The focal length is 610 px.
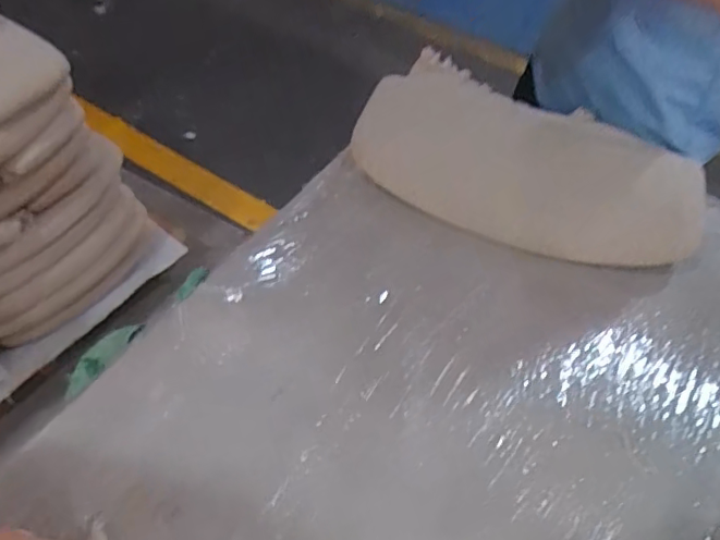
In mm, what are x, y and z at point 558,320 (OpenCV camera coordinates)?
(227, 58, 696)

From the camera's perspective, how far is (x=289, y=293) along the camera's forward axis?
0.695 metres

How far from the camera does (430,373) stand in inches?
25.27

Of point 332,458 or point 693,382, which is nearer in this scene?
point 332,458

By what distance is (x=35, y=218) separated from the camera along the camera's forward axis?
1.263 meters

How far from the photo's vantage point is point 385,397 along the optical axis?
2.031 feet

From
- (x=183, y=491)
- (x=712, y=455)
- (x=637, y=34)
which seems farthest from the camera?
(x=637, y=34)

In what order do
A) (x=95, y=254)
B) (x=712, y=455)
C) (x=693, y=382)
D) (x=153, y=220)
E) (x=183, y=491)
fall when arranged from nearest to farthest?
1. (x=183, y=491)
2. (x=712, y=455)
3. (x=693, y=382)
4. (x=95, y=254)
5. (x=153, y=220)

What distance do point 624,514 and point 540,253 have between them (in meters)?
0.304

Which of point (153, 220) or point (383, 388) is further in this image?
point (153, 220)

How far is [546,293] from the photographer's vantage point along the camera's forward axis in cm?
71.5

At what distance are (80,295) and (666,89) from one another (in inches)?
49.34

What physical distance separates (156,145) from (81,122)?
0.796 m

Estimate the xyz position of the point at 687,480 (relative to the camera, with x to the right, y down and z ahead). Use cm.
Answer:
(31.4, 20.2, 58.0)

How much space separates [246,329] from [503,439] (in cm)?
29.3

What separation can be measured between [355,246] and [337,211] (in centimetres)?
6.3

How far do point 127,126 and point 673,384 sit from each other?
6.438ft

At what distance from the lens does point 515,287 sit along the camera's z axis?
2.343 ft

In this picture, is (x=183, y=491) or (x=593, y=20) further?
(x=593, y=20)

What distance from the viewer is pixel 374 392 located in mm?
618

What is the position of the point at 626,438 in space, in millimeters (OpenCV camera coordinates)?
(269, 170, 612)

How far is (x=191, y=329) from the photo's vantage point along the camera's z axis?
667 mm

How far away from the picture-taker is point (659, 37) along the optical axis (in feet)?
2.413
